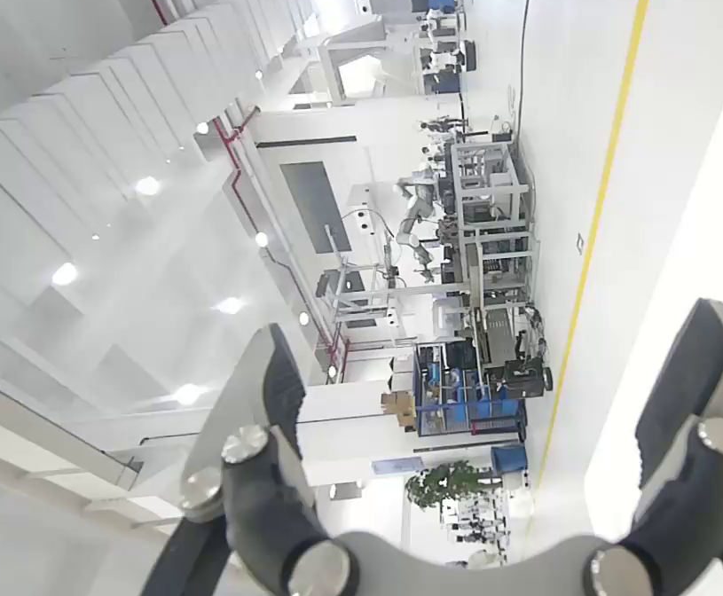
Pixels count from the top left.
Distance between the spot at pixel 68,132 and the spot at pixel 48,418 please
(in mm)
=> 2607
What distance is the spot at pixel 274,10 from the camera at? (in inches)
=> 214.1
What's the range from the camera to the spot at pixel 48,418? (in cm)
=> 460.4
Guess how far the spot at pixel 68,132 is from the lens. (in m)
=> 3.631
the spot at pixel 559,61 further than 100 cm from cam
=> Yes.
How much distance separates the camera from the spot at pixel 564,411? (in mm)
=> 3317
